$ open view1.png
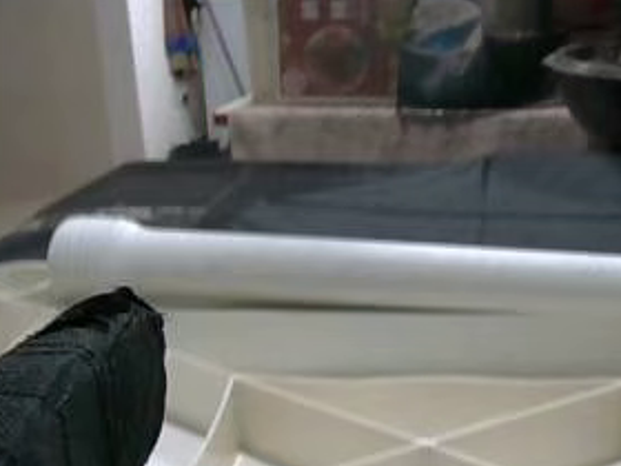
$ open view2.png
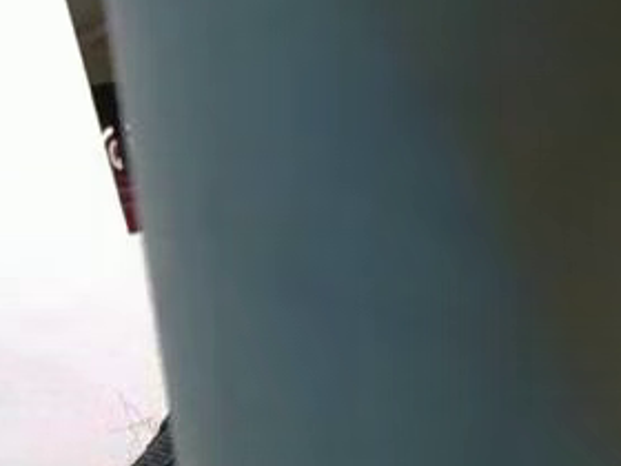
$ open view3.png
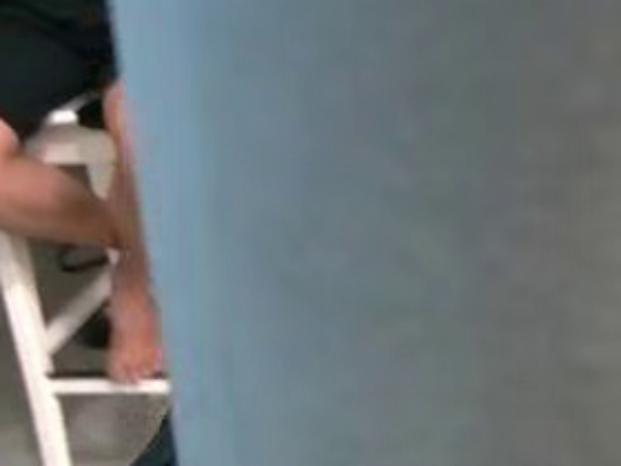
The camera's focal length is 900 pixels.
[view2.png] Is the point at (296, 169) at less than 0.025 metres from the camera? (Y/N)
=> N
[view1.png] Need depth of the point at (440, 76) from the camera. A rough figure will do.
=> 1.18 metres
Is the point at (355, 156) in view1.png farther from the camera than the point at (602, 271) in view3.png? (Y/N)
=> Y
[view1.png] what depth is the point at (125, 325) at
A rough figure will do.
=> 0.10 metres
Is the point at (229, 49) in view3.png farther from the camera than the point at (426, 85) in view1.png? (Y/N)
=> N
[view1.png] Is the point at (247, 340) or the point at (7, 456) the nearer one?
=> The point at (7, 456)
